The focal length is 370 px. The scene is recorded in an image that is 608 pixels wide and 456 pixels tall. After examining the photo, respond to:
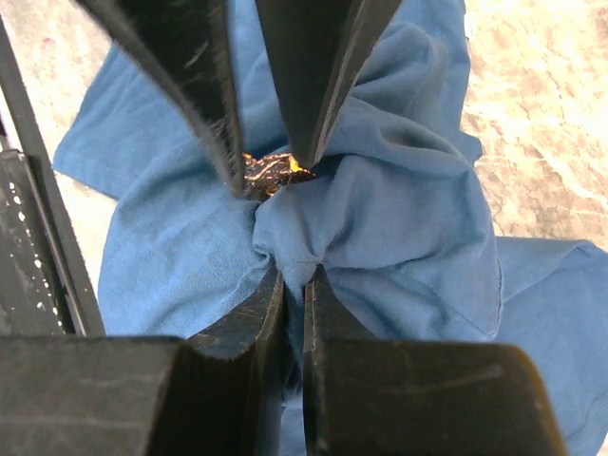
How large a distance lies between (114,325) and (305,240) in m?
0.08

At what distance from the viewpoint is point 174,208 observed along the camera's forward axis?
0.527 feet

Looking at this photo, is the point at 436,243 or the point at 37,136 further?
the point at 37,136

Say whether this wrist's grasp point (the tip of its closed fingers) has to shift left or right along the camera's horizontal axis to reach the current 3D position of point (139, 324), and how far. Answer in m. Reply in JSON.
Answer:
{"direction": "left", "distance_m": 0.061}

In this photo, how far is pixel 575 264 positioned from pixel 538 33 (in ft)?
0.52

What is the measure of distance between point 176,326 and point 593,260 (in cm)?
26.0

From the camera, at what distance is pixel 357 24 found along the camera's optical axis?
0.08 m

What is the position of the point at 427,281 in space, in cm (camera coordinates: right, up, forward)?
(5.1, -2.5, 16.4)

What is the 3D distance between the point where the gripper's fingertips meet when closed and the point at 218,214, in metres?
0.04

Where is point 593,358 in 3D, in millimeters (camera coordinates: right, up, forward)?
(191, -90, 249)

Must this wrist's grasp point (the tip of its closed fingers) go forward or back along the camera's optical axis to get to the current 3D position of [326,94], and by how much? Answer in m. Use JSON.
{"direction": "back", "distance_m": 0.053}

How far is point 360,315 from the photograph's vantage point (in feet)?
0.52

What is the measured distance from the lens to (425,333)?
0.549 ft

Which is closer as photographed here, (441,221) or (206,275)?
(206,275)

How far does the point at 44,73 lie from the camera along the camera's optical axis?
279mm

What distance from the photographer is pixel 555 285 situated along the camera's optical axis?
24.9cm

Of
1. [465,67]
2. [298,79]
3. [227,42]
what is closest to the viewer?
[227,42]

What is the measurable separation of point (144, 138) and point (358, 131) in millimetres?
176

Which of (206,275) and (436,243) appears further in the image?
(436,243)

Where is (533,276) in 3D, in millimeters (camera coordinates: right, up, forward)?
(141, -32, 234)

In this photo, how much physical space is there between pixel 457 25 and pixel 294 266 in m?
0.21

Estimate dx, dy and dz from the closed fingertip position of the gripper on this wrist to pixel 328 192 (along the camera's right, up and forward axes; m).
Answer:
(0.012, 0.032, 0.002)

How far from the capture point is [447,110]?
23.1 centimetres

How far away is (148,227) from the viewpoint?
0.510ft

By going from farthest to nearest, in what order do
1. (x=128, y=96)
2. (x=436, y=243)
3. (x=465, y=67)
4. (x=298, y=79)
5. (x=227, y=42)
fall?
(x=128, y=96), (x=465, y=67), (x=436, y=243), (x=298, y=79), (x=227, y=42)

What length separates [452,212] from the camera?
0.17 m

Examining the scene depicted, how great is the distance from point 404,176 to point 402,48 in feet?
0.26
